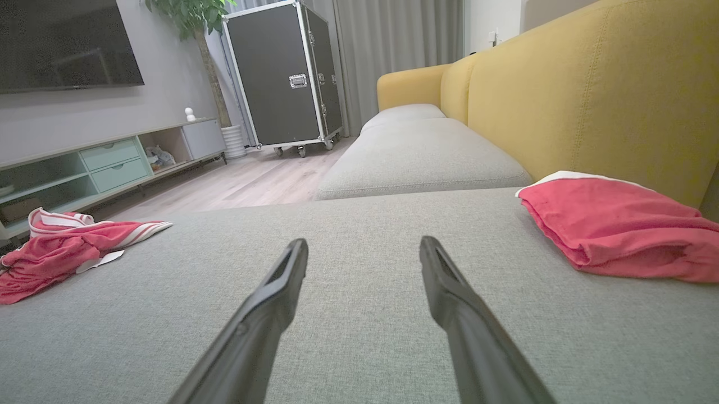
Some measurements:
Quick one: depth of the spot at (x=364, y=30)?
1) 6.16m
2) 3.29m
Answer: 2)
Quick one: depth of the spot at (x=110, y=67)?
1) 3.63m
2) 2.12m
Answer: 2)
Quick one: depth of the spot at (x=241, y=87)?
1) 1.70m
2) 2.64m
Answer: 2)
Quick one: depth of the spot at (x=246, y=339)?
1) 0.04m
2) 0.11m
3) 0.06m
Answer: 3)
